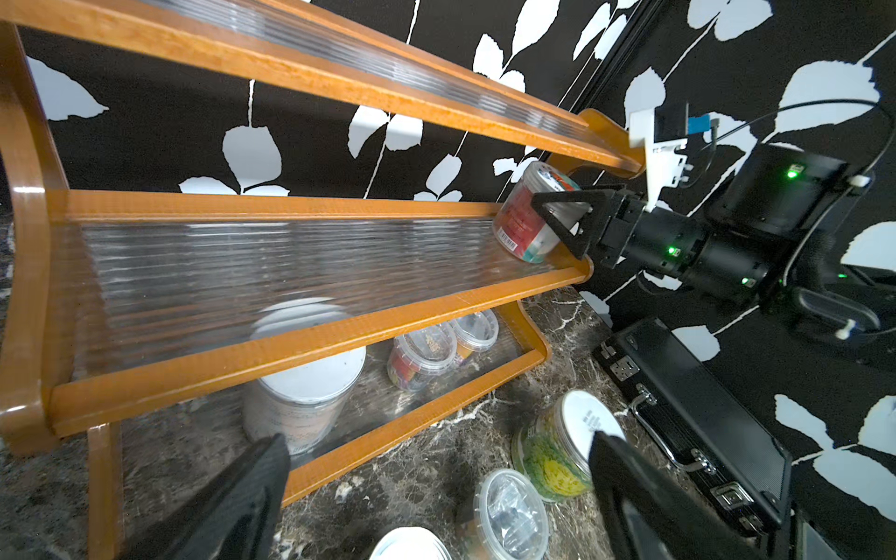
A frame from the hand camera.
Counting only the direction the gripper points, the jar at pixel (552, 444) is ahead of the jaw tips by 15.5 cm.
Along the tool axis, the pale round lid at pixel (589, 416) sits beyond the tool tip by 17.6 cm.
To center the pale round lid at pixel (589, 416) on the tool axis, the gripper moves 16.3 cm right and 19.8 cm down.
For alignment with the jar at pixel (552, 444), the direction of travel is right.
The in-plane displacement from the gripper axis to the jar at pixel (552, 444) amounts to 11.8 cm right and 21.2 cm down.
